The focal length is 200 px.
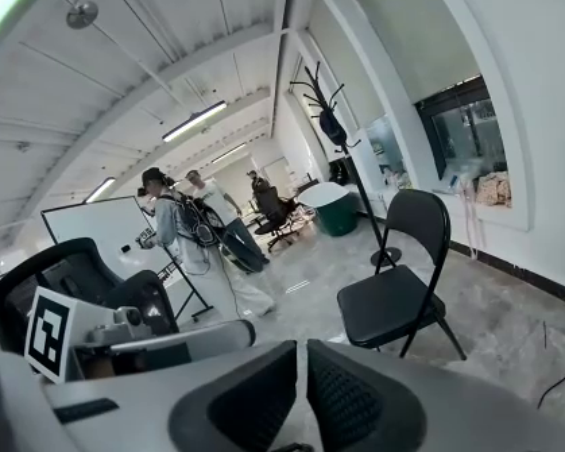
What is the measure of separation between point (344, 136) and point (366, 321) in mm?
1316

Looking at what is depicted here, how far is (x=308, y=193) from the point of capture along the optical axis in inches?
136.91

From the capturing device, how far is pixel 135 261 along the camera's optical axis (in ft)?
5.789

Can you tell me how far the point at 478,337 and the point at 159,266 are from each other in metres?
2.653

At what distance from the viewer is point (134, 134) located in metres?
2.902

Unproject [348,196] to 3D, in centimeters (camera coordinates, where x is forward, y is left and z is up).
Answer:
(272.6, -90.6, 42.1)

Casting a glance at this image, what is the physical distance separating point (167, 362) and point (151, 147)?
4820 mm

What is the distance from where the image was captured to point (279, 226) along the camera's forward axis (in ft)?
12.259

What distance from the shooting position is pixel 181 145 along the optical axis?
407.2 centimetres

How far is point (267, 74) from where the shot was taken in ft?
10.912

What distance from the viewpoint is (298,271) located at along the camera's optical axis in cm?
240.6

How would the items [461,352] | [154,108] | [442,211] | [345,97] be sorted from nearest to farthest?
[442,211], [461,352], [345,97], [154,108]

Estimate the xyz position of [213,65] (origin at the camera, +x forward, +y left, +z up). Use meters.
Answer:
(2.398, 0.966, 2.195)

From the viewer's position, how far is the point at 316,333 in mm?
1327

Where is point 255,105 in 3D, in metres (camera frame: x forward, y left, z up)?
(4.230, 0.623, 2.649)

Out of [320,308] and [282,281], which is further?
[282,281]

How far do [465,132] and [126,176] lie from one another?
5.637m

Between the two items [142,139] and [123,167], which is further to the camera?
[123,167]

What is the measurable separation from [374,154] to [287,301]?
6.426 feet

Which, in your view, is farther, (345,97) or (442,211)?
(345,97)

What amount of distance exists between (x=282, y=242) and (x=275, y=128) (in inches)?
115.22

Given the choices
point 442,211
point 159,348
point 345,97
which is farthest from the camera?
point 345,97

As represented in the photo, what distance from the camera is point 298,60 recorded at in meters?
2.595
